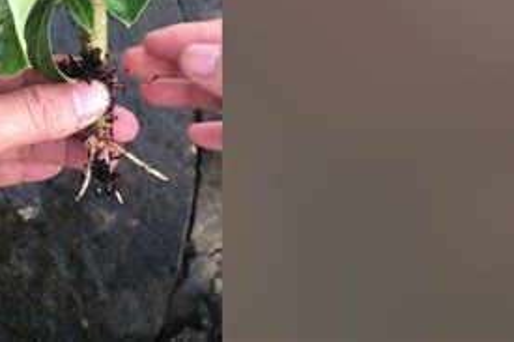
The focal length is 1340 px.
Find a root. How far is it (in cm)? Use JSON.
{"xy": [103, 128], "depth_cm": 73.8}
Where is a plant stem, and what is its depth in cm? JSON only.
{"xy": [99, 27], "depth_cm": 73.1}
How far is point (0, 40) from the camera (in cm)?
71.2
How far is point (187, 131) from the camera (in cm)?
73.7
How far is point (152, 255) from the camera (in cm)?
73.8
